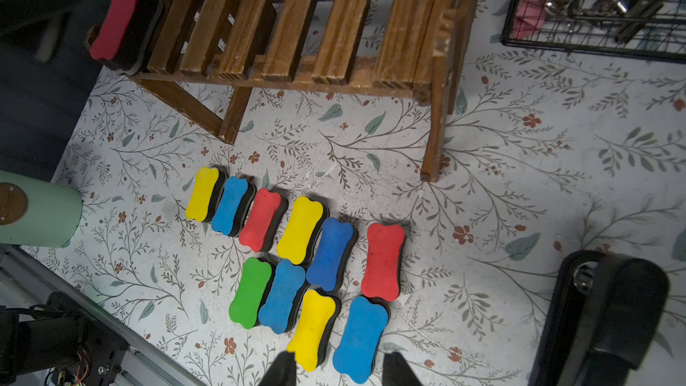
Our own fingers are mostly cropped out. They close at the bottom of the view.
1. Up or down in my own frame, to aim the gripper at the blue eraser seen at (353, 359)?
down
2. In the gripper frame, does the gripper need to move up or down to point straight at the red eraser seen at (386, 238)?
down
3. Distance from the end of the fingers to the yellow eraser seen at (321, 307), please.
6.9 inches
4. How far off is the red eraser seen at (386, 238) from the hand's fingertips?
6.8 inches
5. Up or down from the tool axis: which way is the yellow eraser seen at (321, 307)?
down
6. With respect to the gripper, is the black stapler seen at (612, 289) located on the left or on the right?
right
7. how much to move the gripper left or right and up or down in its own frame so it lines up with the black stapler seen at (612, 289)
right: 7.0 inches, down: 1.0 inches
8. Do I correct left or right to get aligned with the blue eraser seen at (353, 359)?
right
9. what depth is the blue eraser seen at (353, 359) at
9.7 inches
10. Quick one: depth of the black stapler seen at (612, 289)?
6.5 inches
